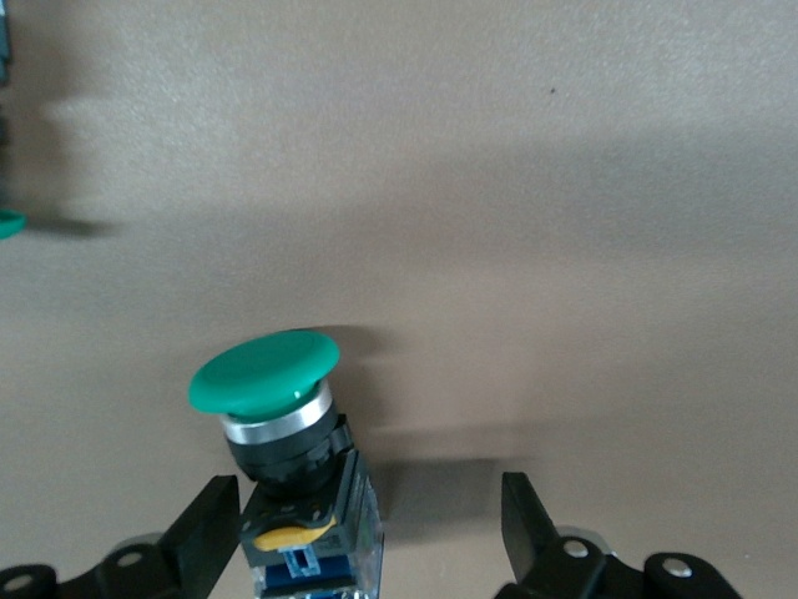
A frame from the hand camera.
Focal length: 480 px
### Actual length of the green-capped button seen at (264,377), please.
39 millimeters.

